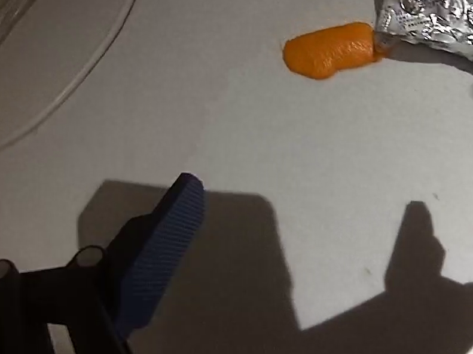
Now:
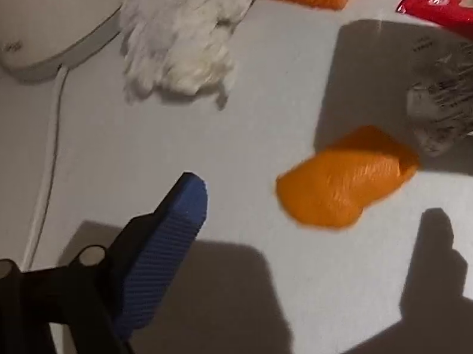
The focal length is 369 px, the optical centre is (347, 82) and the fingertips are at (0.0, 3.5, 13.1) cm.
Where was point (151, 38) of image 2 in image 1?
out of view
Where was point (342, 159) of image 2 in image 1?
[333, 34]
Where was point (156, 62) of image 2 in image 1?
out of view
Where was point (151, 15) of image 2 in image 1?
out of view
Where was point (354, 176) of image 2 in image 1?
[337, 46]
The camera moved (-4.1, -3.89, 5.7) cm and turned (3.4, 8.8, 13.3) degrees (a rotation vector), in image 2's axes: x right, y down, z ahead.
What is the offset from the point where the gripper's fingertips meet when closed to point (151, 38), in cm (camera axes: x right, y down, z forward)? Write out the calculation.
Same point in image 1: out of view, so can't triangulate
Estimated depth ~ 17.6 cm
Right of the camera ~ -10.5 cm
Down from the camera ~ -2.4 cm
From the fingertips = (right, down, depth) - fingertips = (-10.5, -2.4, 17.6) - (0.0, 3.5, 13.1) = (-10.5, -5.9, 4.5) cm
Between the fingers? no
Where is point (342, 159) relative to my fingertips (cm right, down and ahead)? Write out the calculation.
Same point in image 1: (333, 34)
Lens distortion: small
With the camera's turn undone = (333, 34) rotated by (-3.4, -8.8, -13.3) degrees = (268, 66)
Disparity in y = 66 - 159 = -93 px
Pixels from centre = 66 - 82 = -16 px
Depth = (focal length * move down - pixels from centre * move ahead) / disparity = (369 * (-3.89) - (-16) * 5.7) / (-93) = (-1435.41 - (-91.2)) / (-93) = -1344.21 / (-93) = 14.5 cm
Right of the camera = (x - centre x) * depth / focal length = (342 - 347) * 14.5 / 369 = -0.2 cm
Down from the camera = (y - centre y) * depth / focal length = (159 - 82) * 14.5 / 369 = 3.0 cm
From the fingertips = (right, down, depth) - fingertips = (-0.2, 3.0, 14.5) - (0.0, 3.5, 13.1) = (-0.2, -0.5, 1.4) cm
Between the fingers? maybe
